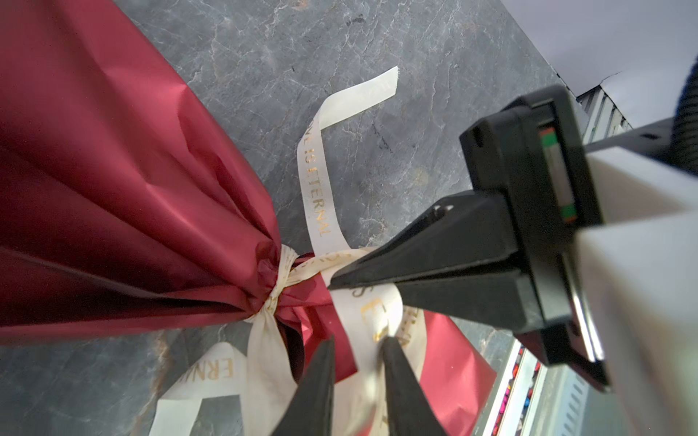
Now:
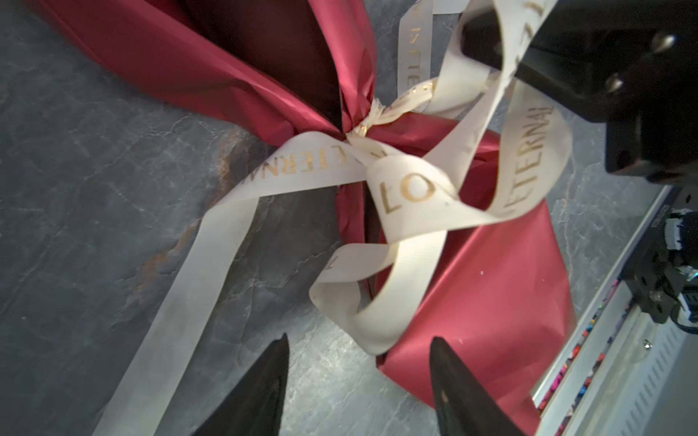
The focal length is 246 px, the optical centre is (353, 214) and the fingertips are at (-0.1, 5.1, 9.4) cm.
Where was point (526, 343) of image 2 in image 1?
[447, 422]
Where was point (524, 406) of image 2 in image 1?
out of view
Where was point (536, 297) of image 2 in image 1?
[448, 385]
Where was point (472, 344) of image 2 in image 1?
out of view
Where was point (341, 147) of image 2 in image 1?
[246, 359]
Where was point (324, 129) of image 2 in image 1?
[240, 318]
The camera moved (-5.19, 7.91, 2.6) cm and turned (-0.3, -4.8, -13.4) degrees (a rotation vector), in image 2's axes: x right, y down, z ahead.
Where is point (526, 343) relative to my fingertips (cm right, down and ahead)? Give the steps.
In image 1: (447, 422)
Lens distortion: small
Corrected for the turn = (447, 422) rotated by (0.3, 4.8, 13.4) degrees = (418, 444)
Shift in x = 418 - 526 = -108 px
Pixels from centre = 418 - 353 = 65 px
Depth = (focal length * move right - pixels from centre * move ahead) / shift = (246 * (-5.19) - 65 * 2.6) / (-108) = (-1276.74 - 169) / (-108) = -1445.74 / (-108) = 13.4 cm
Right of the camera ~ 9.4 cm
Down from the camera ~ 6.6 cm
From the fingertips = (right, down, depth) - fingertips = (9.4, 6.6, 13.4) - (-0.1, 5.1, 9.4) = (9.5, 1.5, 4.0) cm
Between the fingers? no
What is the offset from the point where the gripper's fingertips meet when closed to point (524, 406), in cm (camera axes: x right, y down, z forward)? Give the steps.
In image 1: out of view, so can't triangulate
Depth ~ 13.1 cm
Right of the camera ~ 9.1 cm
Down from the camera ~ 9.6 cm
From the fingertips = (right, down, depth) - fingertips = (9.1, 9.6, 13.1) - (-0.1, 5.1, 9.4) = (9.2, 4.5, 3.7) cm
Between the fingers? no
